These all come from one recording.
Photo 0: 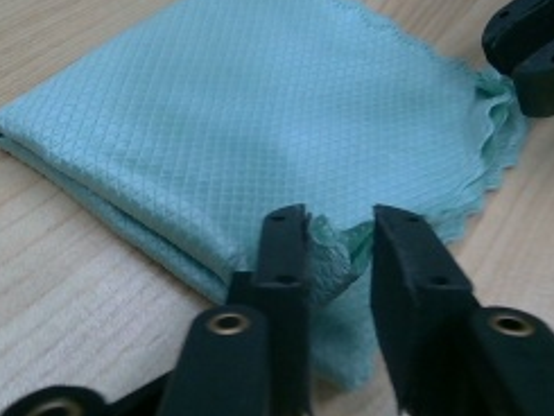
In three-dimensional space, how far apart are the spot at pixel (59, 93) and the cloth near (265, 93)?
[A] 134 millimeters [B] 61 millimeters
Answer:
B
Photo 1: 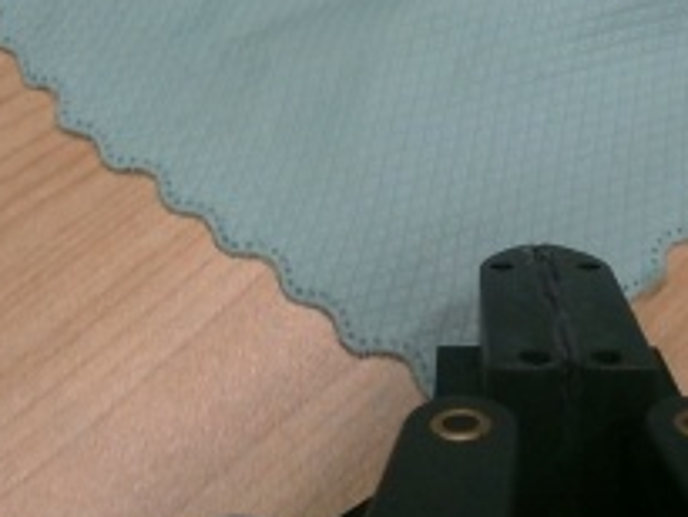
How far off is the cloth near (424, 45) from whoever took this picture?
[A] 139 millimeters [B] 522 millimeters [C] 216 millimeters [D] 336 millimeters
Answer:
A
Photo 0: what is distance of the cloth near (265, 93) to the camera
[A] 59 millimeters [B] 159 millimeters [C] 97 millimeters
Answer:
B
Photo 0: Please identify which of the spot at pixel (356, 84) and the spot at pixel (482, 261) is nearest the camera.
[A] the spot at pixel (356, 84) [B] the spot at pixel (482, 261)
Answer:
B
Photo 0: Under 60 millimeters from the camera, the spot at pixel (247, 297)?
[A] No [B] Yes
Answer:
A
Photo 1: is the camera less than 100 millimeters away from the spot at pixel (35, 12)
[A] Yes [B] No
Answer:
B
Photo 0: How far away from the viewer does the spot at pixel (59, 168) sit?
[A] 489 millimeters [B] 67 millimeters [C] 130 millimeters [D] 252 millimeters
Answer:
C
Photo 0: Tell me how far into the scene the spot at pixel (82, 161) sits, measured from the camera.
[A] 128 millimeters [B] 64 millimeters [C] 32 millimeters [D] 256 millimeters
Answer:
A
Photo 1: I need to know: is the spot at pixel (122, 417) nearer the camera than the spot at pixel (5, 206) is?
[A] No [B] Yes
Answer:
B
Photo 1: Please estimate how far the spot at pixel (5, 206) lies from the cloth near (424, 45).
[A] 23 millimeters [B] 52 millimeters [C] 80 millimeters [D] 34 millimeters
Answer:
C
